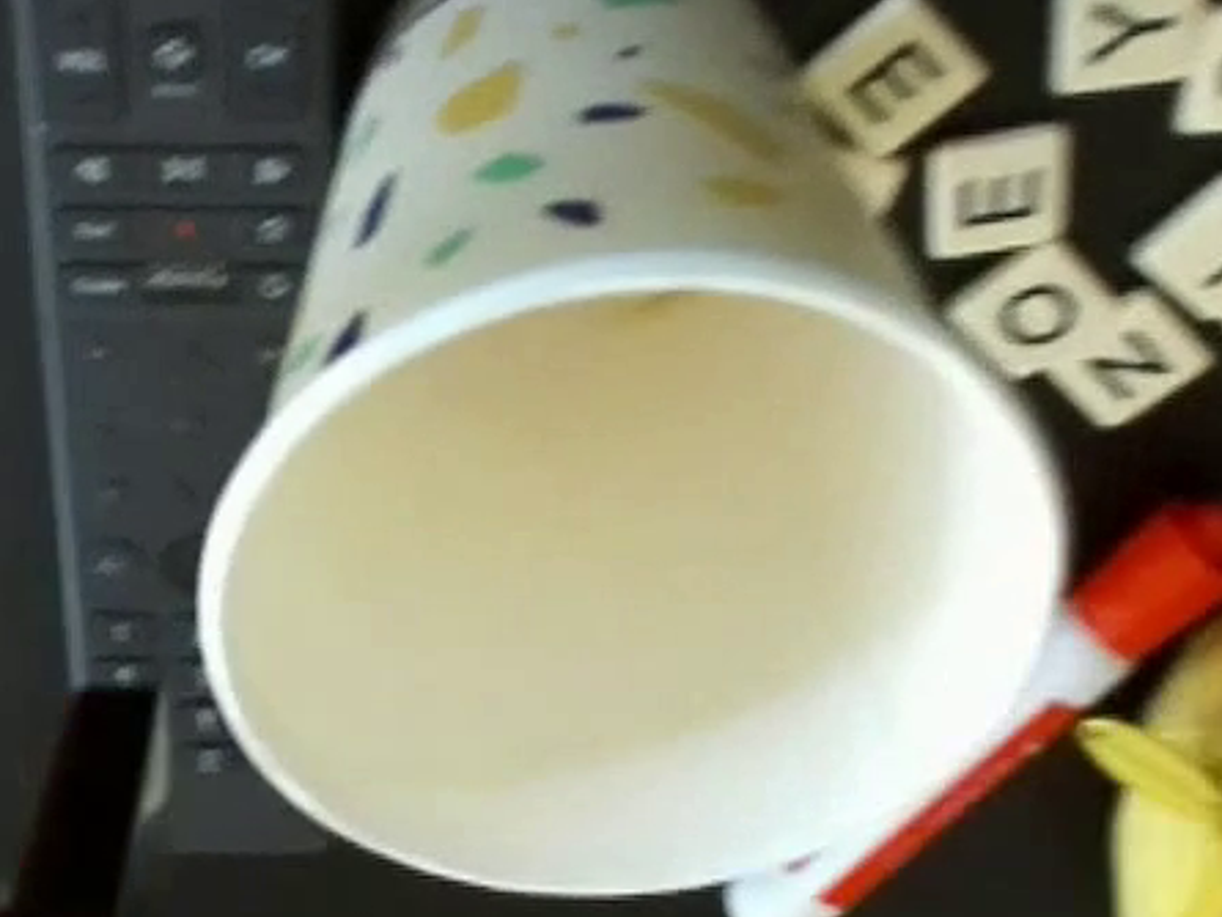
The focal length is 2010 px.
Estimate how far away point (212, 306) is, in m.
0.292
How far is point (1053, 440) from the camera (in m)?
0.334
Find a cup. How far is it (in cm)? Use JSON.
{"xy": [624, 599], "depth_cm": 25.9}
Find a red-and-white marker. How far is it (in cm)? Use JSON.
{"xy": [1173, 572], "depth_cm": 33.8}
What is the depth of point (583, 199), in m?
0.201
